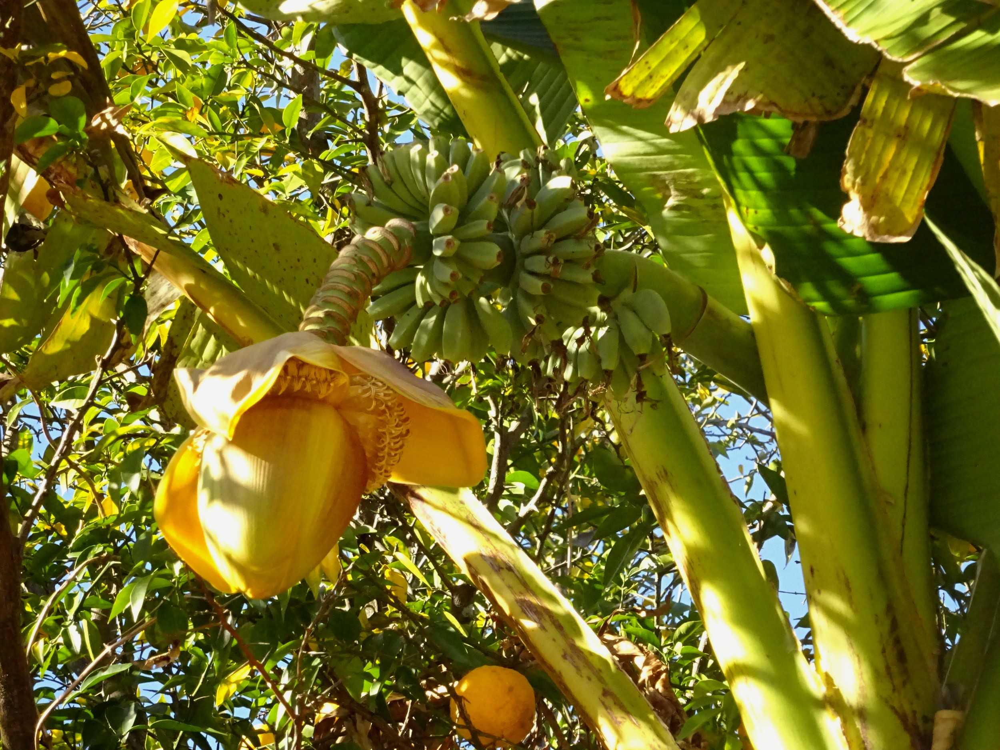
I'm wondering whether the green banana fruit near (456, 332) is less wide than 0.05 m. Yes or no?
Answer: yes
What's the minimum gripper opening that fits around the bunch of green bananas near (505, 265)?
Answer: 0.25 m
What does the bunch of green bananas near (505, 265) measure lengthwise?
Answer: 0.35 m
